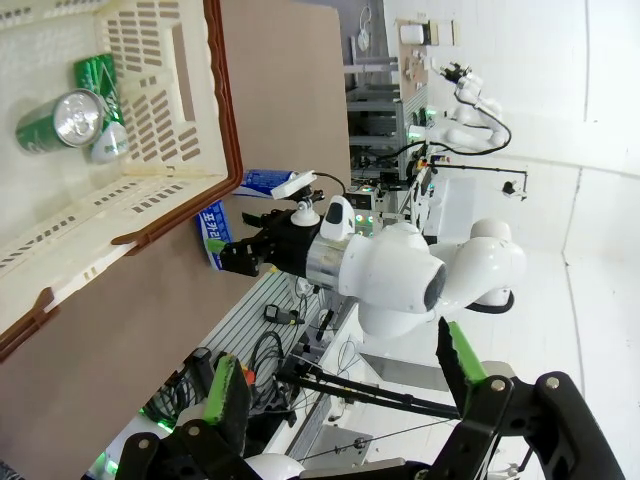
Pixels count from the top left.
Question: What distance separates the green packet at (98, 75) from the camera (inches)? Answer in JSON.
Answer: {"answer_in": 12.8}

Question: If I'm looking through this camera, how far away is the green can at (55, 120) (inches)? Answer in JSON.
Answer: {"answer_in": 9.0}

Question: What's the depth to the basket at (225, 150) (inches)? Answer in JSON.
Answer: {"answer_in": 13.7}

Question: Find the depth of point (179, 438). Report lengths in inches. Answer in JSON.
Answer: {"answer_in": 4.1}

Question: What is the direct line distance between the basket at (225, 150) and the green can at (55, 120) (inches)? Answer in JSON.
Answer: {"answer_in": 6.7}

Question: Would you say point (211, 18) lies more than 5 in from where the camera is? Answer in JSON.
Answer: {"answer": true}

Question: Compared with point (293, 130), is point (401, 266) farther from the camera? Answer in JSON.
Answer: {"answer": false}

